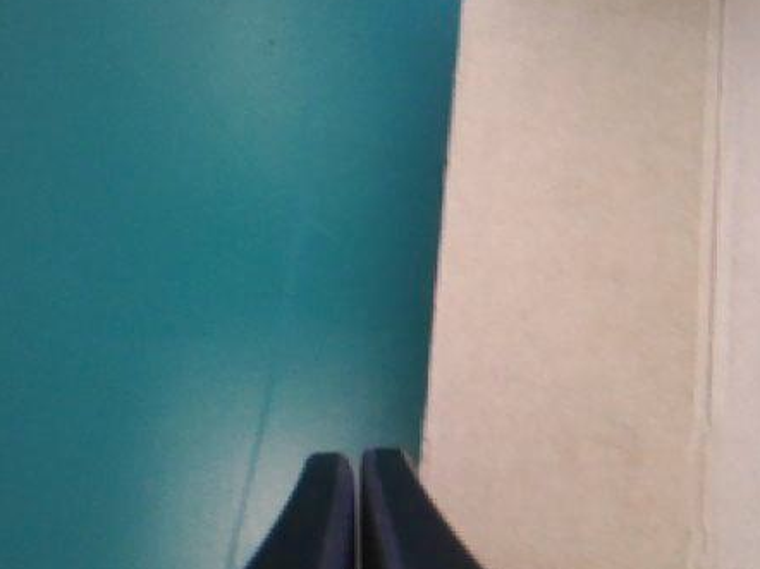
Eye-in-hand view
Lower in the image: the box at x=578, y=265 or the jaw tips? In the image, the jaw tips appear lower than the box at x=578, y=265.
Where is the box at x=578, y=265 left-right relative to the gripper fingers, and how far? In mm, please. Probably 75 mm to the right.
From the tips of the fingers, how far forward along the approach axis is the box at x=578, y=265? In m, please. It's 0.159 m.
